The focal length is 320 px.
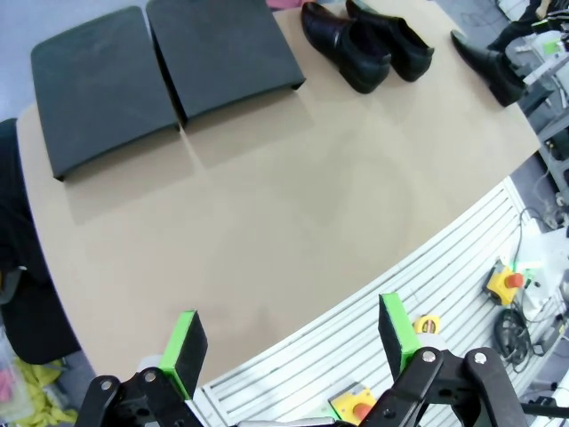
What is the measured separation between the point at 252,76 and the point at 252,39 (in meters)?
0.075

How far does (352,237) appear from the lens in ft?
1.742

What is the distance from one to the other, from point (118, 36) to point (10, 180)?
0.634 meters

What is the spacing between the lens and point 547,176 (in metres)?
2.001

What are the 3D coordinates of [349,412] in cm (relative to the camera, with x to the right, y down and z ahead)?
(11.9, 36.6, 52.7)

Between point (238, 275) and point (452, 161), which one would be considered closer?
point (238, 275)

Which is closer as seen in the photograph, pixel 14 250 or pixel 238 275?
pixel 238 275

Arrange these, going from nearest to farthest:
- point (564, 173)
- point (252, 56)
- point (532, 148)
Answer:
point (252, 56) < point (532, 148) < point (564, 173)

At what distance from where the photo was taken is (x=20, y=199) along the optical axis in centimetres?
74.3

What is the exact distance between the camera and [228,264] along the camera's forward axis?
1.564 feet

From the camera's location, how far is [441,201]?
59.1 cm

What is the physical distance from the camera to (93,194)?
457 millimetres

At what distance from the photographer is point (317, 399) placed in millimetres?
578

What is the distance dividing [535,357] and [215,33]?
1.153 m

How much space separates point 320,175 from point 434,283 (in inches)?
15.64

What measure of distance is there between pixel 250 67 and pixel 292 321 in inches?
16.23

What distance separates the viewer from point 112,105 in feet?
1.381

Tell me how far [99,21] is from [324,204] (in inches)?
20.03

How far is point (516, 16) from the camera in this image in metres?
2.584

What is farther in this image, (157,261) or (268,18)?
(268,18)

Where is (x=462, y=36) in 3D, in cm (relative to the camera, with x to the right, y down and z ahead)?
(51.5, -53.3, 74.0)

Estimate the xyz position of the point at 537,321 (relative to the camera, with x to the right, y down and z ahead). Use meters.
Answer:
(0.755, 0.310, 0.728)

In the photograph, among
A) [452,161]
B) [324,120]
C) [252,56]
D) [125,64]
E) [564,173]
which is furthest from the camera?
[564,173]
